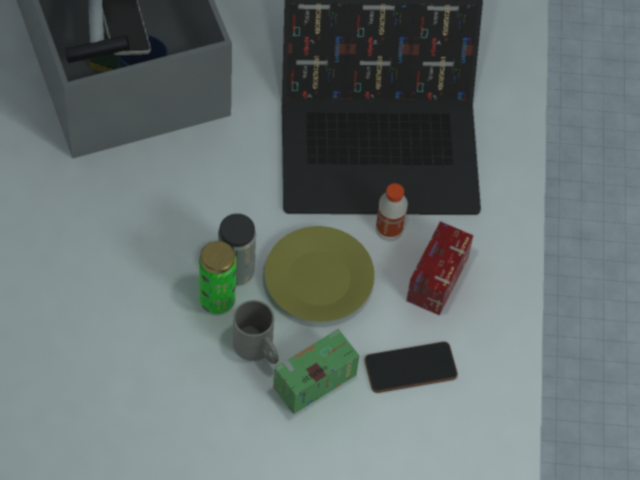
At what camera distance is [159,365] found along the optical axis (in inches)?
125.86

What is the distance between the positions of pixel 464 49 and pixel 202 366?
0.75 meters

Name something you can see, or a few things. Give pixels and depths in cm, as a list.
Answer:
- phone [410,367]: 320.9 cm
- laptop [380,105]: 347.6 cm

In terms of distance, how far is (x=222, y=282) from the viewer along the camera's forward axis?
10.348ft

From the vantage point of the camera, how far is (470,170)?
3413 mm

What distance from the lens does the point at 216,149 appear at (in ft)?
11.23

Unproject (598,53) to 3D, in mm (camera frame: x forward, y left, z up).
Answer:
(4750, -698, 467)

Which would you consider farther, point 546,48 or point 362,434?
point 546,48

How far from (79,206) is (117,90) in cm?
22.6

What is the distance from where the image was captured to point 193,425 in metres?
3.14

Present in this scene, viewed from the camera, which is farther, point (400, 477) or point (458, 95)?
point (458, 95)

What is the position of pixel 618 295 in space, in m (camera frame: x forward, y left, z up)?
(4.397, -0.692, -0.129)

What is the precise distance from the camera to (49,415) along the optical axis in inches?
123.62

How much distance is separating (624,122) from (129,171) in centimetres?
166.9

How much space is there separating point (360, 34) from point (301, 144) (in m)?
0.22

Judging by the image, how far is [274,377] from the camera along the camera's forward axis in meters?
3.15

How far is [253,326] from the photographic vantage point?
3.24 metres
